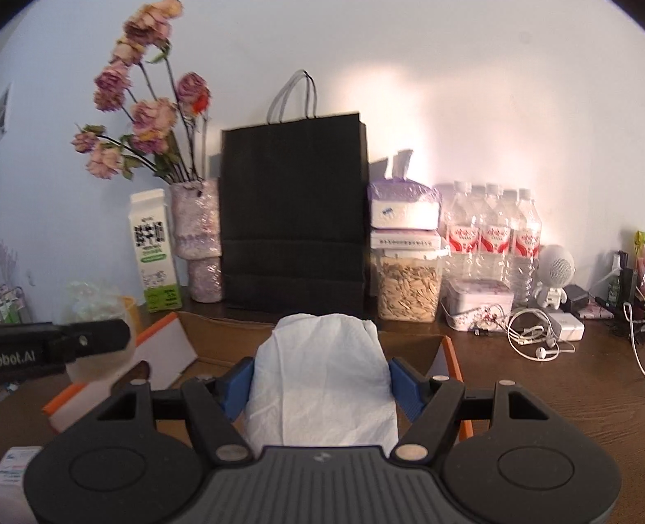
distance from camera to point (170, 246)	0.53 metres
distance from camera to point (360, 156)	0.43 metres
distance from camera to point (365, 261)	0.47 metres
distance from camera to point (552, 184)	0.45 metres
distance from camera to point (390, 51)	0.47 metres
